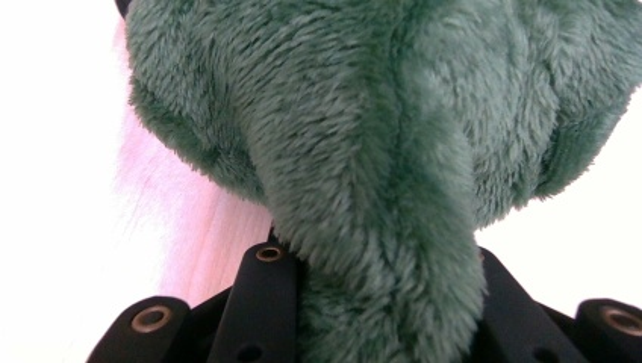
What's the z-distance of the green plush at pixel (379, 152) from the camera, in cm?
Its depth is about 6.8 cm.
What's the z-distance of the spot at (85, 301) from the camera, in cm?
Its depth is about 12.5 cm.
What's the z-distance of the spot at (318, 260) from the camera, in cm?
Its depth is about 7.2 cm.
